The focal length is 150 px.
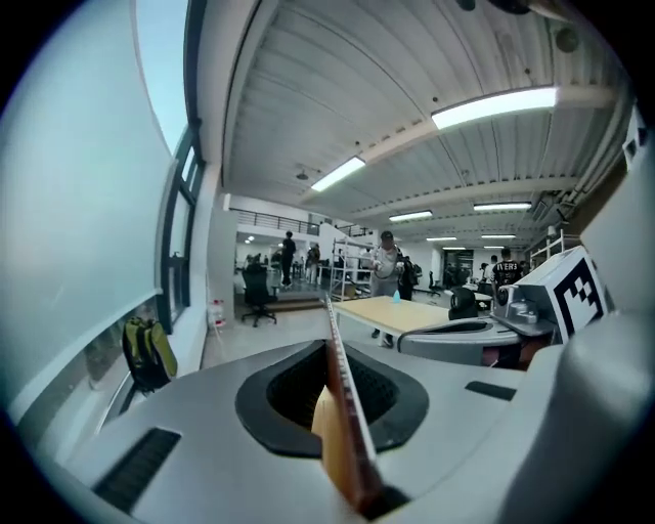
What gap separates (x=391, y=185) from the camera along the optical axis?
2.913 metres

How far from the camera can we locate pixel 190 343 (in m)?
1.004

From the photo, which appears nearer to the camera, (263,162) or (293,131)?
(293,131)

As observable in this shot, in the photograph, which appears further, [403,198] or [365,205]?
[365,205]

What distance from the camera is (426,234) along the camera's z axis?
189.57 inches

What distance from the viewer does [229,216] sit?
2089 mm

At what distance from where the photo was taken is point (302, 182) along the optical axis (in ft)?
10.292

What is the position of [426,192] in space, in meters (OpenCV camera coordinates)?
(2.218, -1.623, 2.905)

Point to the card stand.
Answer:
(342, 409)

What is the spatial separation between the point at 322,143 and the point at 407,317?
2.450m

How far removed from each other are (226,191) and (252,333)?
119.91 inches

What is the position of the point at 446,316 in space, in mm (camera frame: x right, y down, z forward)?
(1140, 484, 1212)

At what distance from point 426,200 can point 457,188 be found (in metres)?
0.745

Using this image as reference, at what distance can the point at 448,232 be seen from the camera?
456.0cm

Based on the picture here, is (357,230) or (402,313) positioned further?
(357,230)

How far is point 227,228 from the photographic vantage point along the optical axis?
2085mm

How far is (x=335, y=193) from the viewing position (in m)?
3.618

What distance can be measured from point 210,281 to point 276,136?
7.553 feet
